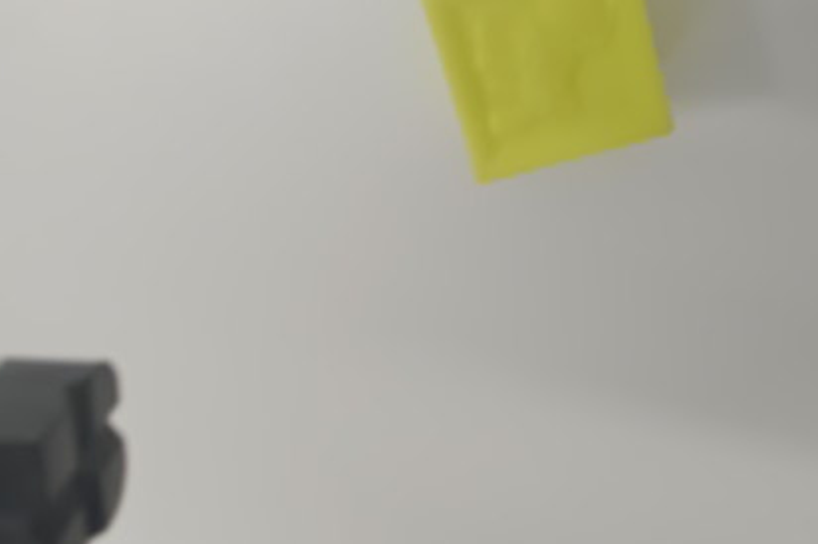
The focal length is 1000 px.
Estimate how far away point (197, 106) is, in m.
0.31
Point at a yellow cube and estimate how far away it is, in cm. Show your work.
Position in the image: (537, 16)
Edges: (447, 73), (646, 20)
Apparent size = sqrt((646 - 447)^2 + (73 - 20)^2) = 206 px
Physical size ≈ 5.2 cm
Distance = focal length * physical size / apparent size = 1000 * 5.2 / 206 = 25.2 cm
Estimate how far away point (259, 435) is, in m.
0.34
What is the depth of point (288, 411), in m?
0.34
